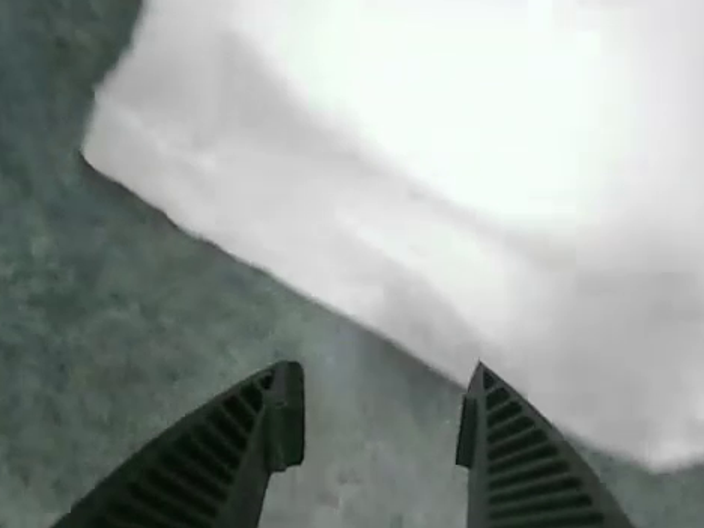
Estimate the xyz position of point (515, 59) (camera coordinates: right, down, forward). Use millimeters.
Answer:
(31, -39, 130)

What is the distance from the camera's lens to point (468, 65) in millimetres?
131

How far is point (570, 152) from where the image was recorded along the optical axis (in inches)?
5.45

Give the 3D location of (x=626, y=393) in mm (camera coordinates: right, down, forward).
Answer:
(67, 31, 165)

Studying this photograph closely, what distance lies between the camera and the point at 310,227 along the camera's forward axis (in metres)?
0.15

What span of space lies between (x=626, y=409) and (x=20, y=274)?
0.15m

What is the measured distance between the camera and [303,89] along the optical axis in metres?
0.14

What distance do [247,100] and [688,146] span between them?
8.8 centimetres

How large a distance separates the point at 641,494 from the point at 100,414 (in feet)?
0.47

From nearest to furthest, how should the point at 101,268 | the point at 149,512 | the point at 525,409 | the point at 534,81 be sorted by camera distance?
the point at 149,512
the point at 525,409
the point at 534,81
the point at 101,268

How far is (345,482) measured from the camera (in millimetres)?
182

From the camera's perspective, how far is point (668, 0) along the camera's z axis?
0.12m

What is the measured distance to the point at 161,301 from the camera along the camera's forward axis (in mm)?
158

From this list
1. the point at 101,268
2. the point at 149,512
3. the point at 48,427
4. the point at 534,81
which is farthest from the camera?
the point at 48,427

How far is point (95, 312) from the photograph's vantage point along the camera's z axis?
159 mm

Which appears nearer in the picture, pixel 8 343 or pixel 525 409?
pixel 525 409

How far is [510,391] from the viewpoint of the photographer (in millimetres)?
117

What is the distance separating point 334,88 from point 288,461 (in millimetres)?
72

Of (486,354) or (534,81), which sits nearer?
(534,81)

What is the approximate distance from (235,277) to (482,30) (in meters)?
0.07

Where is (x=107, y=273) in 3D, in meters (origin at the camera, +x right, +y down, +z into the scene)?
(-0.056, 0.002, 0.154)

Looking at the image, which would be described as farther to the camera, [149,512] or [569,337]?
[569,337]

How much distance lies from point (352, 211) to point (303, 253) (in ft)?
0.05
